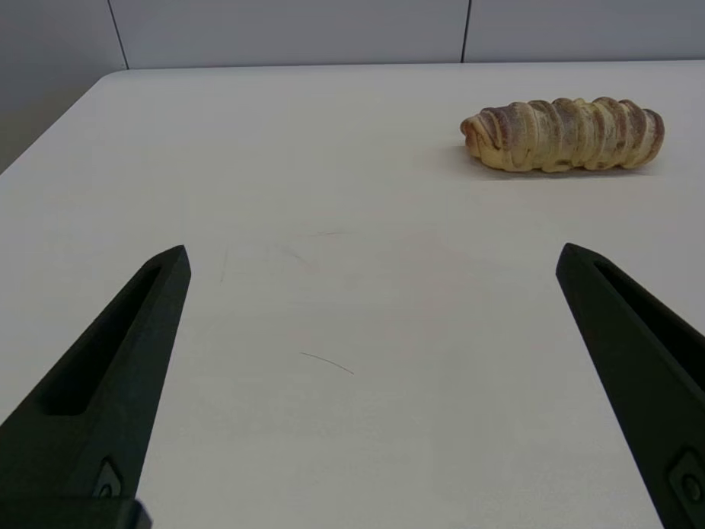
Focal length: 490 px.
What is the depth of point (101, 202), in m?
0.37
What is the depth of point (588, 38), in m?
0.58
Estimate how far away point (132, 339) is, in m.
0.09
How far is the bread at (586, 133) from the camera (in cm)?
36.9
